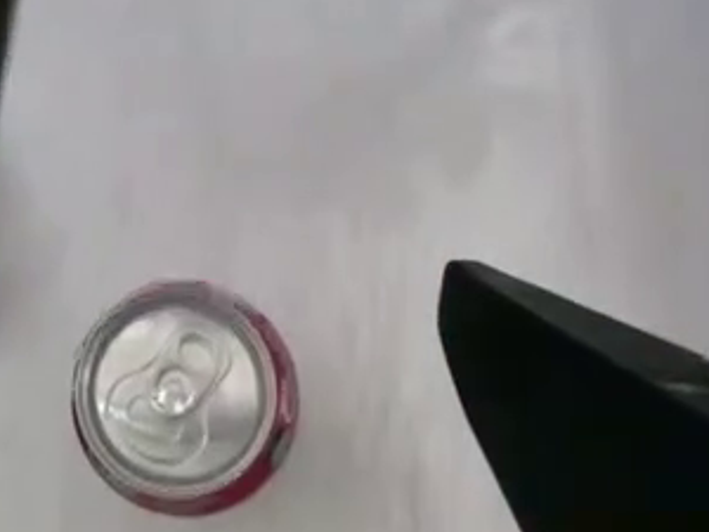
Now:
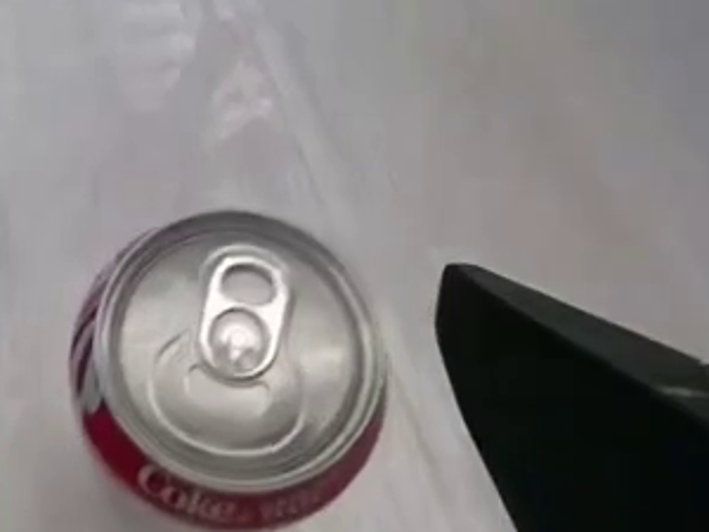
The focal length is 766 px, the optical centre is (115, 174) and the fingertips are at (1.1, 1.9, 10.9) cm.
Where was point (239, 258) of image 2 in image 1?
[190, 329]
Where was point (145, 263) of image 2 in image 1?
[127, 318]
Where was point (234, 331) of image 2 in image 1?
[171, 382]
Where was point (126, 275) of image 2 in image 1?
[113, 324]
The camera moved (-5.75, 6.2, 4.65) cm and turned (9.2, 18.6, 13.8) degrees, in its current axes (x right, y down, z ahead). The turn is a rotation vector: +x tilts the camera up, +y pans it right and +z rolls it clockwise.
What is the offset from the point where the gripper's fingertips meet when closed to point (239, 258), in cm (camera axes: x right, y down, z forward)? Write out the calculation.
In image 1: (190, 329)
Lens distortion: small
With the camera's turn undone = (190, 329) rotated by (-9.2, -18.6, -13.8) degrees = (-9, 472)
Parallax in x = -9 - 239 = -248 px
Pixels from centre = -9 - 115 = -124 px
Depth = (focal length * move right - pixels from centre * move ahead) / parallax = (766 * (-5.75) - (-124) * 4.65) / (-248) = (-4404.5 - (-576.6)) / (-248) = -3827.9 / (-248) = 15.4 cm
Right of the camera = (x - centre x) * depth / focal length = (239 - 115) * 15.4 / 766 = 2.5 cm
Down from the camera = (y - centre y) * depth / focal length = (258 - 174) * 15.4 / 766 = 1.7 cm
From the fingertips = (right, down, depth) - fingertips = (2.5, 1.7, 15.4) - (1.1, 1.9, 10.9) = (1.4, -0.2, 4.5) cm
Between the fingers? no
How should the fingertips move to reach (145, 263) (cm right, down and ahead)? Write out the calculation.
In image 1: (127, 318)
Lens distortion: small
With the camera's turn undone = (127, 318) rotated by (-9.2, -18.6, -13.8) degrees = (-79, 483)
Parallax in x = -79 - 145 = -224 px
Pixels from centre = -79 - 115 = -194 px
Depth = (focal length * move right - pixels from centre * move ahead) / parallax = (766 * (-5.75) - (-194) * 4.65) / (-224) = (-4404.5 - (-902.1)) / (-224) = -3502.4 / (-224) = 15.6 cm
Right of the camera = (x - centre x) * depth / focal length = (145 - 115) * 15.6 / 766 = 0.6 cm
Down from the camera = (y - centre y) * depth / focal length = (263 - 174) * 15.6 / 766 = 1.8 cm
From the fingertips = (right, down, depth) - fingertips = (0.6, 1.8, 15.6) - (1.1, 1.9, 10.9) = (-0.5, -0.1, 4.7) cm
Between the fingers? no
